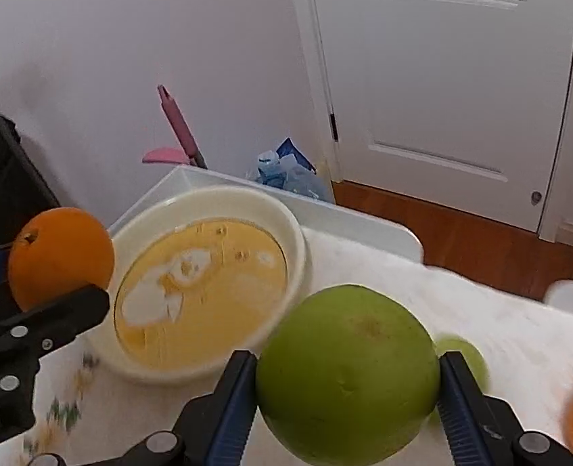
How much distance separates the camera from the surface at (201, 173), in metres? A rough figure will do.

0.42

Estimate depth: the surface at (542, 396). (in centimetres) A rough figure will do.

22

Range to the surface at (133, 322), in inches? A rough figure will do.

13

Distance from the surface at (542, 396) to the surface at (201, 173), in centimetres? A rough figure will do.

36

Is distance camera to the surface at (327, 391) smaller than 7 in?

yes

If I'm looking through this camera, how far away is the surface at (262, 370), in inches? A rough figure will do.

4

